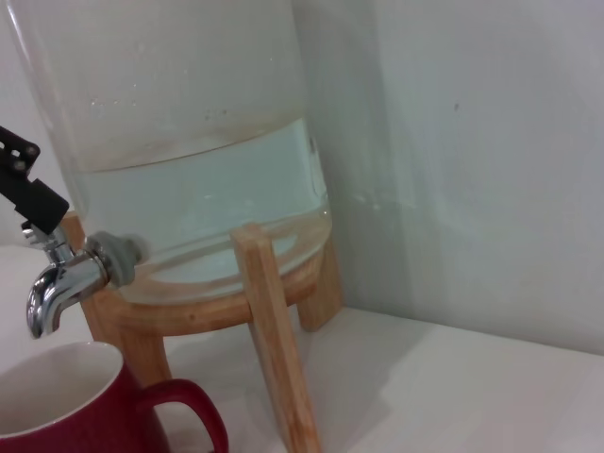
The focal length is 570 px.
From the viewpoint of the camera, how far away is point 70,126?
0.983 ft

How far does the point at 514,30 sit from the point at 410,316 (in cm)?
23.1

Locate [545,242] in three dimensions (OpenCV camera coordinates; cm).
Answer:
(15.2, 0.8, 36.9)

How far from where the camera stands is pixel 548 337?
0.396m

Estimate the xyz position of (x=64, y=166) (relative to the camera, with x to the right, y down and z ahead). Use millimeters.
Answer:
(-134, -34, 316)

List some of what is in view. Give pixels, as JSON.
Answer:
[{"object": "clear glass dispenser jar", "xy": [179, 124]}]

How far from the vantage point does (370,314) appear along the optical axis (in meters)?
0.475

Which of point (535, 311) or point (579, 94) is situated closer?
point (579, 94)

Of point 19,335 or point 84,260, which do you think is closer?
point 84,260

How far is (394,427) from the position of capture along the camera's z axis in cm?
34.5

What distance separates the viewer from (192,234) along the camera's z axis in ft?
1.004

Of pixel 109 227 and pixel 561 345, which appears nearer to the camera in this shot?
pixel 109 227

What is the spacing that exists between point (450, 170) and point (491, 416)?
0.158 m

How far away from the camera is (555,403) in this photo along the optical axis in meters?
0.340

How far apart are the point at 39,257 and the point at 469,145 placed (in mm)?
652

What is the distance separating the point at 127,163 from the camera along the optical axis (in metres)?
0.294

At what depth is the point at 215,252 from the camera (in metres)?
0.307
